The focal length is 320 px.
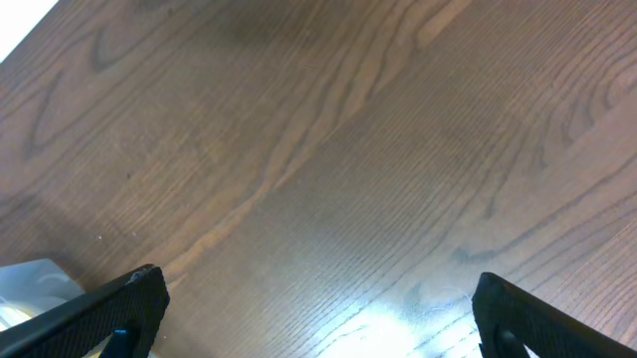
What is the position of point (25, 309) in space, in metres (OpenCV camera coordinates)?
(-0.287, 0.131, 0.317)

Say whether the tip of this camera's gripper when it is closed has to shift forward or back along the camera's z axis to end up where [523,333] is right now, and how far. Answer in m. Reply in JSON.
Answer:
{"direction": "back", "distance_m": 0.022}

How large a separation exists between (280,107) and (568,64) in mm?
309

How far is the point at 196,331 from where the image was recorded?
371 mm

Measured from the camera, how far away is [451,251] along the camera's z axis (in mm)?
345

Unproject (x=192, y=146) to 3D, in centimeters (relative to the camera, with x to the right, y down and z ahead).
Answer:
(-14.2, -3.6, 37.1)

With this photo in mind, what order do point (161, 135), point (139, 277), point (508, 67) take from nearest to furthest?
point (139, 277) → point (508, 67) → point (161, 135)

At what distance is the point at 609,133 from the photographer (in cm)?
33.1

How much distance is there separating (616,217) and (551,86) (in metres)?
0.151

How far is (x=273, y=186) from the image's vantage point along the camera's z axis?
0.363 meters

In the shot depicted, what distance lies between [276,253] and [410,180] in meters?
0.168

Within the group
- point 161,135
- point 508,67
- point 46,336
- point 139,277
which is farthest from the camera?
point 161,135

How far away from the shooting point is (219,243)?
1.209 feet

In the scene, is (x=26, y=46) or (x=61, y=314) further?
(x=26, y=46)

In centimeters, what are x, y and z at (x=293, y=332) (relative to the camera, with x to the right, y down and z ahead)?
(-2.5, 17.4, 36.1)

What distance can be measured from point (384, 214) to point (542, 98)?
0.206 meters

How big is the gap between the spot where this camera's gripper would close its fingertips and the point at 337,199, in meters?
0.263

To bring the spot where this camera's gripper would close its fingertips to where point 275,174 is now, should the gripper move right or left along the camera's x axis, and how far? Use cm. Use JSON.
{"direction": "left", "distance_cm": 4.5}

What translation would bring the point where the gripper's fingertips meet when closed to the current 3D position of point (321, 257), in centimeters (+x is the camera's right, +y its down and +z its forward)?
(0.7, 5.3, 26.3)

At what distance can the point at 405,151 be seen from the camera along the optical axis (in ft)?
1.147

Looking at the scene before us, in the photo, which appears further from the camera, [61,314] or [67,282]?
[67,282]

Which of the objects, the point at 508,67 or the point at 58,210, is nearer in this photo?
the point at 508,67

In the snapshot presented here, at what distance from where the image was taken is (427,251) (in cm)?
34.7

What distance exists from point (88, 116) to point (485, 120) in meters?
0.455

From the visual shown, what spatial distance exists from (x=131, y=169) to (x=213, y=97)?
12.9cm

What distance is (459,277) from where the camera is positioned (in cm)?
34.4

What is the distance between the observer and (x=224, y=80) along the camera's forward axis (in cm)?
36.8
